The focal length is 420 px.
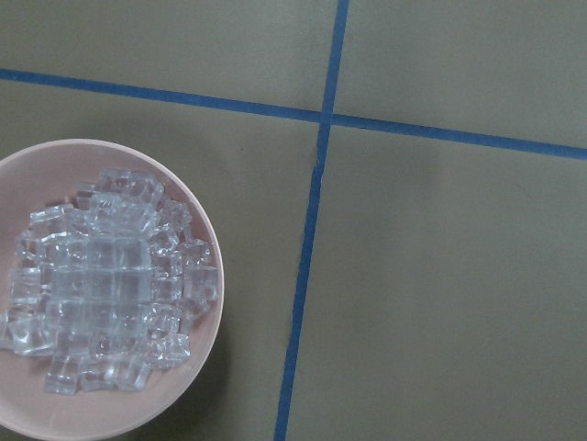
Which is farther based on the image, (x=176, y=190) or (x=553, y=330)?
(x=553, y=330)

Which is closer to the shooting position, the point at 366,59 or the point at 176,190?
the point at 176,190

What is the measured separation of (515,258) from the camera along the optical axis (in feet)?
1.239

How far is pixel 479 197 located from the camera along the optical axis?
1.250 ft

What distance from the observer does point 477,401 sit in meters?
0.372

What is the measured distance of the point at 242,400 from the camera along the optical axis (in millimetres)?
374

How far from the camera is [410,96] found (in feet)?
1.268

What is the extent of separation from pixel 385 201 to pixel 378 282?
0.238 ft

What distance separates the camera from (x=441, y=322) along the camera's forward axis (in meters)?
0.376

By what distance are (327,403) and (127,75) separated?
347 millimetres

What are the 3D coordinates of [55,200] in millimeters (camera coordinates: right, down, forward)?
(-193, -15, 343)

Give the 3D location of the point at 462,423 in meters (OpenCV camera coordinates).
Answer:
(0.147, 0.179, 0.371)

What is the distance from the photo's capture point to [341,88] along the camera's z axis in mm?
388

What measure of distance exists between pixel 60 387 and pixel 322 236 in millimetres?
239

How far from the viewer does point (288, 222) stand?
38.2 centimetres

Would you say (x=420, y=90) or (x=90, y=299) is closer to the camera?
(x=90, y=299)

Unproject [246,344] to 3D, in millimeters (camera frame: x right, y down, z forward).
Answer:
(-43, 111, 377)

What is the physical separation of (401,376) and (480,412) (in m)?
0.075

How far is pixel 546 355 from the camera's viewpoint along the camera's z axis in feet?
1.224

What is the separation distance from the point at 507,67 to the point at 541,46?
3.8cm

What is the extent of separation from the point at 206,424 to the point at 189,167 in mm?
229
